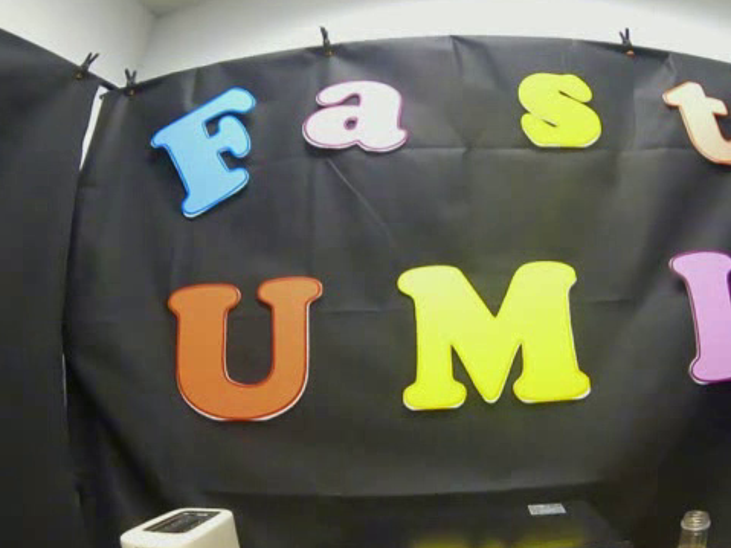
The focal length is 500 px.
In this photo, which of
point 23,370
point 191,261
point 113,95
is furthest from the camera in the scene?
point 113,95

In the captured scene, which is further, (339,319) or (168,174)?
(168,174)

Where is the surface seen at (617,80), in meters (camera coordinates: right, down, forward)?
(0.606, -0.585, 1.020)

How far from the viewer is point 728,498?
2.100 ft

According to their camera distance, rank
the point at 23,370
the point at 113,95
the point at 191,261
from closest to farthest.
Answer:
the point at 23,370, the point at 191,261, the point at 113,95

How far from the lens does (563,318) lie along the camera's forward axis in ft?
2.71

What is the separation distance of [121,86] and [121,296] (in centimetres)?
86.0

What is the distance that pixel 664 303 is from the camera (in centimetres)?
79.1

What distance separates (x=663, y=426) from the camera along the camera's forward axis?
27.83 inches

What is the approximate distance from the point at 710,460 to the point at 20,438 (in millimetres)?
1291

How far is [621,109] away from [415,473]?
3.329ft

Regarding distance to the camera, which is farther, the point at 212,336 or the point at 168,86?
the point at 168,86

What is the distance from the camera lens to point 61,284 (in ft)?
2.92

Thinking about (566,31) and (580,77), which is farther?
(566,31)

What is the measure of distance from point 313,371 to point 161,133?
2.585ft

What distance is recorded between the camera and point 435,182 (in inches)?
38.18

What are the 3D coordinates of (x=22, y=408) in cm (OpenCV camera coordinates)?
(-64.8, 24.5, 71.6)

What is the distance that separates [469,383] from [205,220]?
0.66m

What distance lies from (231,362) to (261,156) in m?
0.51

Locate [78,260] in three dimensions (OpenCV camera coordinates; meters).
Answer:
(-0.622, -0.063, 0.938)

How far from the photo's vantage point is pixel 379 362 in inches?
32.95

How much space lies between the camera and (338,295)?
0.90 meters

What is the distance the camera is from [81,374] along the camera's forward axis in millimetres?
846
